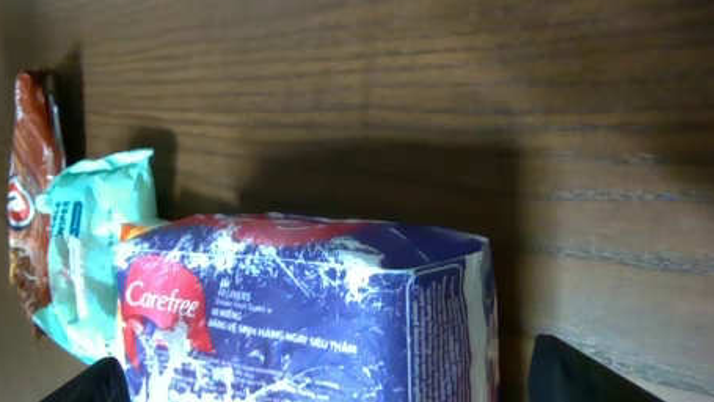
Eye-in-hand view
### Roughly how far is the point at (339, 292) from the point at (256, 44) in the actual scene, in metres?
0.136 metres

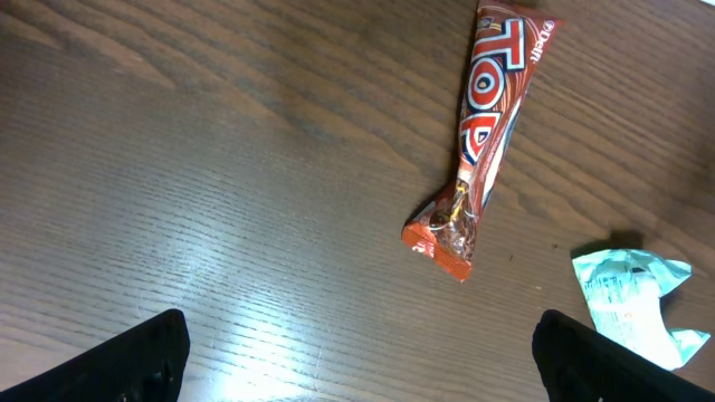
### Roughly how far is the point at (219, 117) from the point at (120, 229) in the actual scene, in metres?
0.094 metres

